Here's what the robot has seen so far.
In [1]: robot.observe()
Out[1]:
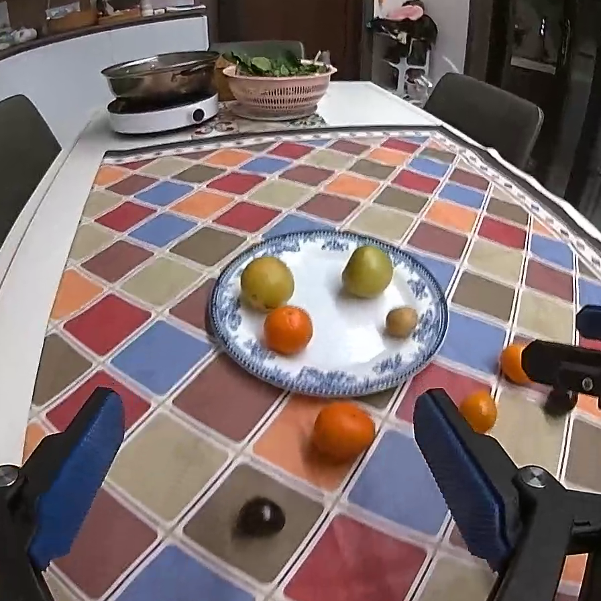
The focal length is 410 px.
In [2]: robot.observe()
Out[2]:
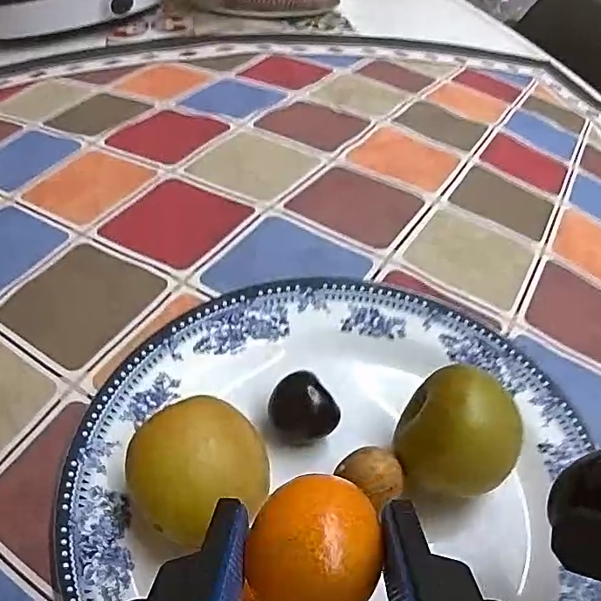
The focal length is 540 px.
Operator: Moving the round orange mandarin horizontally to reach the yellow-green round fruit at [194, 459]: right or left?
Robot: left
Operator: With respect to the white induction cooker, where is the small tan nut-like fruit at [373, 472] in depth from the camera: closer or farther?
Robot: closer
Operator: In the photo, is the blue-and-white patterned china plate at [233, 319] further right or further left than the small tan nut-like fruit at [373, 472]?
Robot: left
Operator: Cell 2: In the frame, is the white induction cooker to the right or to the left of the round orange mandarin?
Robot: left
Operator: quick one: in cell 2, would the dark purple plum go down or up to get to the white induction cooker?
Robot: up
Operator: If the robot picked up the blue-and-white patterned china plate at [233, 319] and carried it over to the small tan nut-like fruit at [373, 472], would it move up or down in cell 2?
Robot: down
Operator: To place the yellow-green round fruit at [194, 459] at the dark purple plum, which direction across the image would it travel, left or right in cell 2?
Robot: right
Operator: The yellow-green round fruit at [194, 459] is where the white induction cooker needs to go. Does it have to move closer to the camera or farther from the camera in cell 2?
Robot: closer
